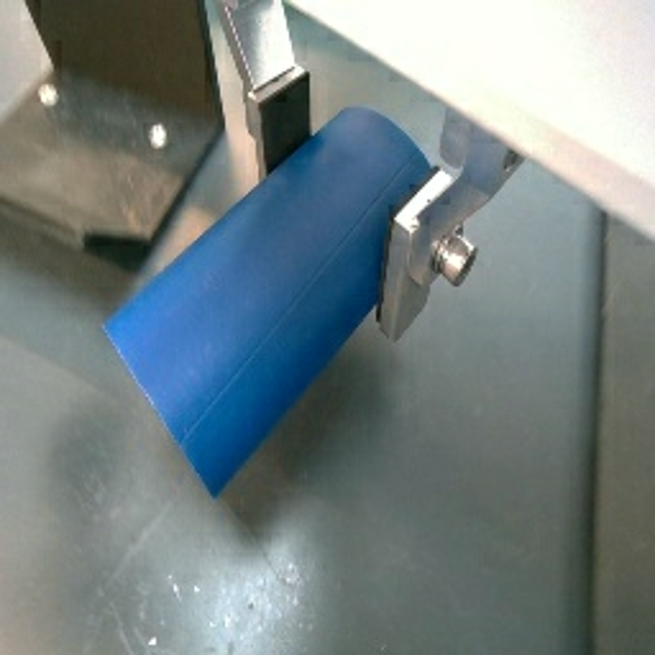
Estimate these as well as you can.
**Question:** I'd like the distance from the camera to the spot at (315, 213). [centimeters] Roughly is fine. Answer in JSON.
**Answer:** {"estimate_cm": 11}

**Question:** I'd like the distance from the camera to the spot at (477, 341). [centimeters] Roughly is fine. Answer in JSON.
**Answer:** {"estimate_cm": 18}

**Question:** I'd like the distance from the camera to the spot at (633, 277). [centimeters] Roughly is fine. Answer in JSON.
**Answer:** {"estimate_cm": 17}

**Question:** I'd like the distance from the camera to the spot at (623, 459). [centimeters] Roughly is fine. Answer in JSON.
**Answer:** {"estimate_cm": 14}

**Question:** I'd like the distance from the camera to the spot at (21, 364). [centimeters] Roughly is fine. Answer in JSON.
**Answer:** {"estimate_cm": 17}

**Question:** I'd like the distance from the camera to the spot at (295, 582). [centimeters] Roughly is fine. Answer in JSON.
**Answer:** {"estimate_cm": 14}

